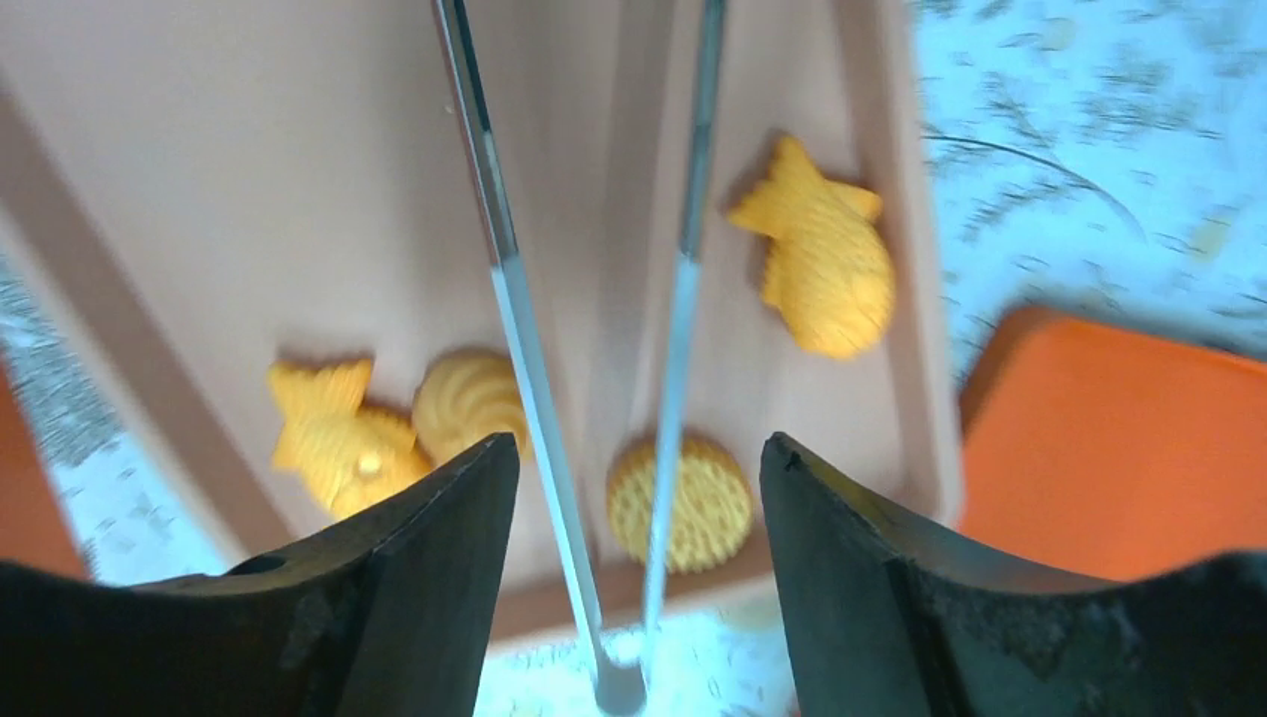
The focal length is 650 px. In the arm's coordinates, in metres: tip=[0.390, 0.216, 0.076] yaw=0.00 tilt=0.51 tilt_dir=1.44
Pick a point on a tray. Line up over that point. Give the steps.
Tray: pixel (239, 202)
Going straight down, the gripper lands at: (625, 360)
Gap right in the image ≈ -0.106 m
Gap up in the image ≈ 0.050 m
Image right, in the arm's axes = (cos(yaw), sin(yaw)) = (cos(0.00), sin(0.00)) = (1.000, 0.000)
Image up, in the arm's axes = (-sin(yaw), cos(yaw)) = (0.000, 1.000)
Move = gap right · image right + gap up · image up = -0.106 · (1.000, 0.000) + 0.050 · (0.000, 1.000) = (-0.106, 0.050) m
New position = tip + move = (0.390, 0.216) + (-0.106, 0.050) = (0.284, 0.266) m
Length of the move = √((-0.106)² + 0.050²) = 0.117 m
Lined up before moving (within 0.02 m)? 0.117 ≥ 0.02, so no
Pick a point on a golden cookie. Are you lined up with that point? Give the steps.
Golden cookie: pixel (468, 407)
Going straight down, the gripper lands at: (625, 360)
Gap right in the image ≈ -0.048 m
Gap up in the image ≈ -0.009 m
Image right, in the arm's axes = (cos(yaw), sin(yaw)) = (cos(0.00), sin(0.00)) = (1.000, 0.000)
Image up, in the arm's axes = (-sin(yaw), cos(yaw)) = (0.000, 1.000)
Move = gap right · image right + gap up · image up = -0.048 · (1.000, 0.000) + (-0.009) · (0.000, 1.000) = (-0.048, -0.009) m
New position = tip + move = (0.390, 0.216) + (-0.048, -0.009) = (0.342, 0.207) m
Length of the move = √((-0.048)² + (-0.009)²) = 0.049 m
Lined up (within 0.02 m)? 0.049 ≥ 0.02, so no
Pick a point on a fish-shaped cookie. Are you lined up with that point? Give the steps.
Fish-shaped cookie: pixel (829, 287)
Going straight down, the gripper lands at: (625, 360)
Gap right in the image ≈ 0.055 m
Gap up in the image ≈ 0.026 m
Image right, in the arm's axes = (cos(yaw), sin(yaw)) = (cos(0.00), sin(0.00)) = (1.000, 0.000)
Image up, in the arm's axes = (-sin(yaw), cos(yaw)) = (0.000, 1.000)
Move = gap right · image right + gap up · image up = 0.055 · (1.000, 0.000) + 0.026 · (0.000, 1.000) = (0.055, 0.026) m
New position = tip + move = (0.390, 0.216) + (0.055, 0.026) = (0.445, 0.242) m
Length of the move = √(0.055² + 0.026²) = 0.061 m
Lined up (within 0.02 m)? 0.061 ≥ 0.02, so no
